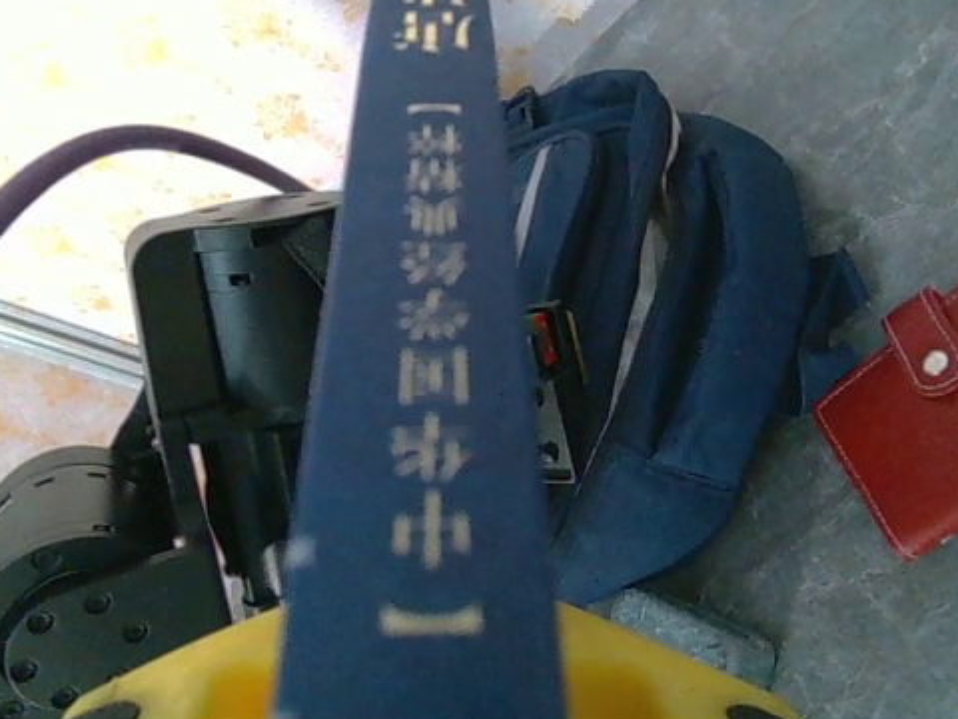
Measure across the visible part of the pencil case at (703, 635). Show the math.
True span ≈ 6.8 cm
Edges: (615, 597), (774, 667)
Apparent span = √((774 - 615)² + (667 - 597)²) = 174 px
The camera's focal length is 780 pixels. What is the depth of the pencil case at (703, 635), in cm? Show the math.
Depth = focal length × true span / apparent span = 780 × 6.8 / 174 = 30.5 cm
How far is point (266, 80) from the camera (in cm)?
63.6
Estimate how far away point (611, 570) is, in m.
0.343
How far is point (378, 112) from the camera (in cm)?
7.1
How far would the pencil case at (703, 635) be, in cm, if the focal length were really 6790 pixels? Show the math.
Depth = focal length × true span / apparent span = 6790 × 6.8 / 174 = 265.4 cm
